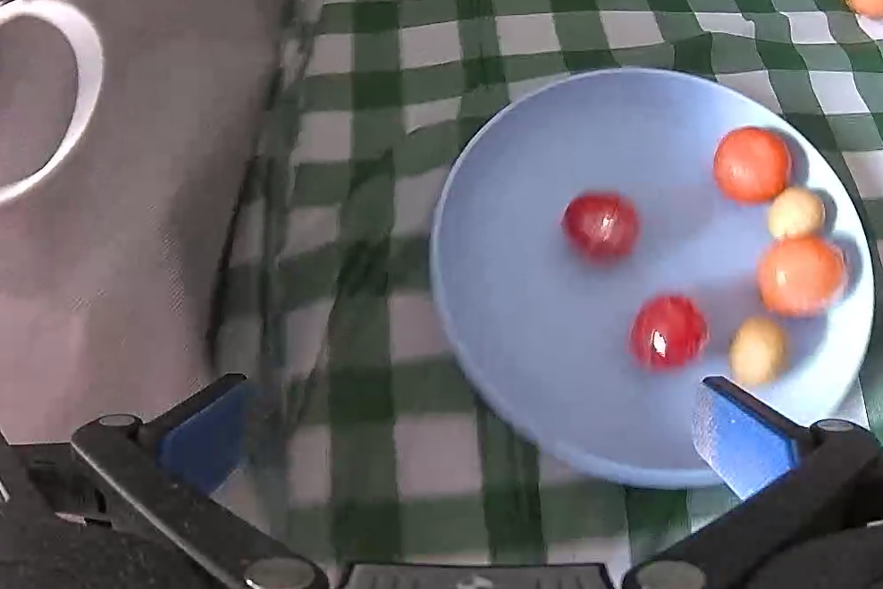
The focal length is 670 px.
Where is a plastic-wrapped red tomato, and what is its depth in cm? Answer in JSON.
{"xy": [600, 223], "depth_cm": 28.4}
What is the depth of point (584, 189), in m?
0.306
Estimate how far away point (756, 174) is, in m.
0.288
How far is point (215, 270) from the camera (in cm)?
25.9
